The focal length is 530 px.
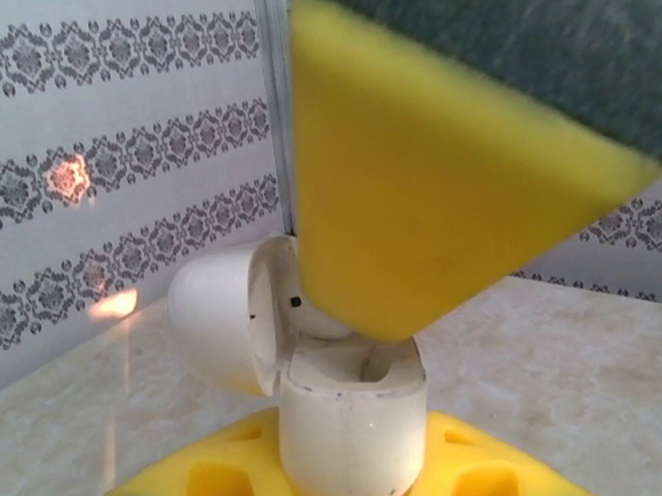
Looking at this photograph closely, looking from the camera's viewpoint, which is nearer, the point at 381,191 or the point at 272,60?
the point at 381,191

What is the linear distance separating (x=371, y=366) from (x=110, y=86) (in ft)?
2.29

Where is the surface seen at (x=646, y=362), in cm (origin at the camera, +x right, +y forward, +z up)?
(33.0, 53.3, -11.9)

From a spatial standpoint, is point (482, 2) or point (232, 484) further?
point (232, 484)

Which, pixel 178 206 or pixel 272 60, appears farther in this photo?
pixel 272 60

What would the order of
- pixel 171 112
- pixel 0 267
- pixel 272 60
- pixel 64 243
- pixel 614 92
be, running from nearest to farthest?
pixel 614 92
pixel 0 267
pixel 64 243
pixel 171 112
pixel 272 60

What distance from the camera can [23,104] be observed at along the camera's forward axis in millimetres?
590

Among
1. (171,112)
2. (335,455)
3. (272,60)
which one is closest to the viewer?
(335,455)

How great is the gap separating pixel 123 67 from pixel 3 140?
180mm

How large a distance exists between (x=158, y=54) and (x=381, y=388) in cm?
75.0

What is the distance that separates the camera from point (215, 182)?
2.769ft

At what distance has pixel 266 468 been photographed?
0.07 metres

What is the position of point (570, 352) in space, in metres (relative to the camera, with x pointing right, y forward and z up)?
(0.261, 0.560, -0.114)

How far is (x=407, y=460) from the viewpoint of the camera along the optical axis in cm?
7.1

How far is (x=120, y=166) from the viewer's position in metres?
0.70

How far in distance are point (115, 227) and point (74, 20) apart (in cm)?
25.4

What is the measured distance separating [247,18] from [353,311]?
34.43 inches

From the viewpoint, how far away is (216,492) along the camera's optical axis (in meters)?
0.08

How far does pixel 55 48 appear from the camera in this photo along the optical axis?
0.61 meters

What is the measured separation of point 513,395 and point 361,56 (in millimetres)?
522

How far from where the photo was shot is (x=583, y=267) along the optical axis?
0.74 meters

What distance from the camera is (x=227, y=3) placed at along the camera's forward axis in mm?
805

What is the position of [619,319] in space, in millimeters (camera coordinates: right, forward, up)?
(343, 607, -85)
